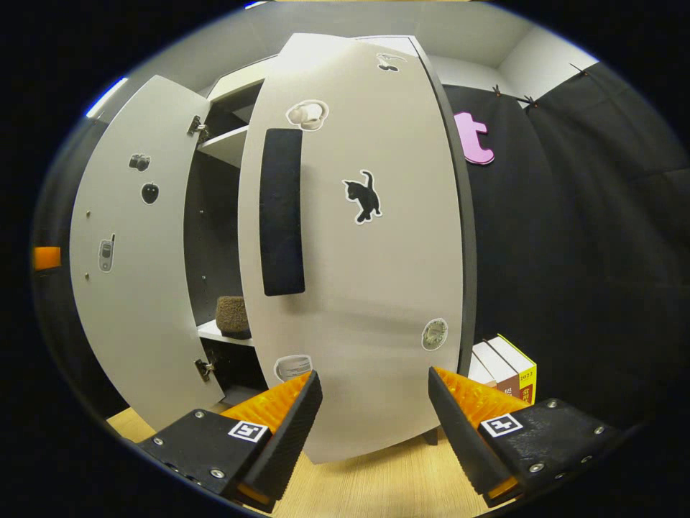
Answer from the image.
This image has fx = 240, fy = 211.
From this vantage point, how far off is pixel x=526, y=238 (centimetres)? 67.2 cm.
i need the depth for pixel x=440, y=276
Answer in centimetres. 28.3 cm.
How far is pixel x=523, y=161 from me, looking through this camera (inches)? It's about 26.0 in away.
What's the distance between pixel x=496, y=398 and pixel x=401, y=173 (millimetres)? Roughly 278 mm in a straight line.
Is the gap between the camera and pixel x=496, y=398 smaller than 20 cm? Yep.
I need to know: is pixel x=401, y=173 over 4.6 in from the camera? Yep.
